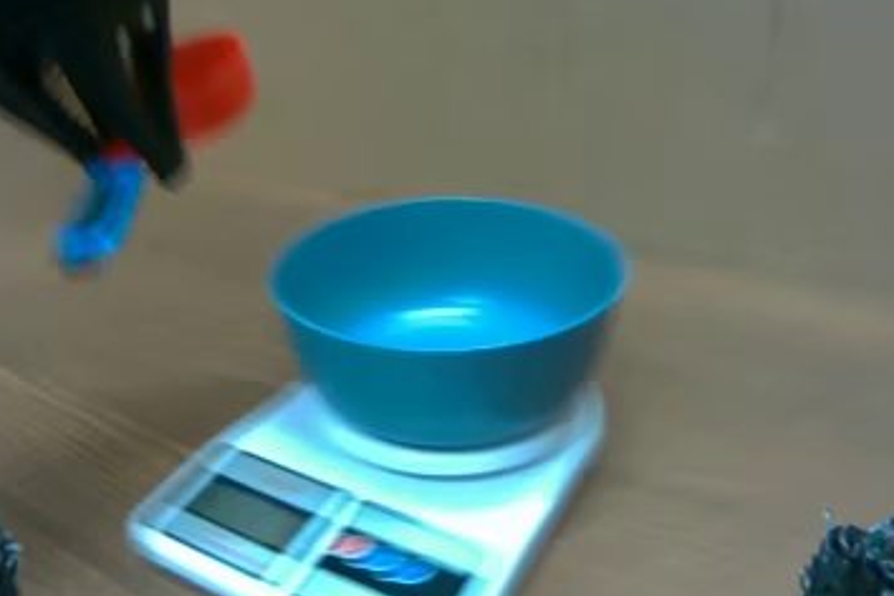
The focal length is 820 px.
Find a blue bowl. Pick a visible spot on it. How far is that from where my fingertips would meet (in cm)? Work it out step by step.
Where the fingertips would meet: at (413, 567), depth ≈ 9.5 cm
Blue bowl: at (448, 294), depth ≈ 46.7 cm
Ahead = object depth - fingertip depth = 46.7 - 9.5 = 37.2 cm
Right of the fingertips ≈ 1.9 cm
Down from the fingertips ≈ -1.9 cm
Distance = √(ahead² + right² + down²) = √(37.2² + 1.9² + (-1.9)²) = 37.3 cm
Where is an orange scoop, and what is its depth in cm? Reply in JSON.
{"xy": [210, 69], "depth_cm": 35.6}
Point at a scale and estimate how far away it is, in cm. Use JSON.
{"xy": [352, 534], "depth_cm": 34.3}
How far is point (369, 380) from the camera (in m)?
0.34
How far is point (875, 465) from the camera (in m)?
0.40
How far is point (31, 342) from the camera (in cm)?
55.0
